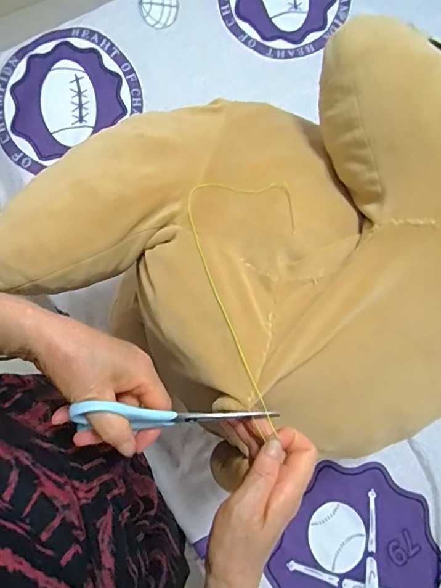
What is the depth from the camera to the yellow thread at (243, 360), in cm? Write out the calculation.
Edge pixels: (264, 188), (264, 440)
True size parallel to the image plane: about 22.6 cm
Apparent size = 440 - 188 = 252 px
Focal length: about 420 px
Distance from the camera = focal length * true size / apparent size = 420 * 22.6 / 252 = 37.7 cm
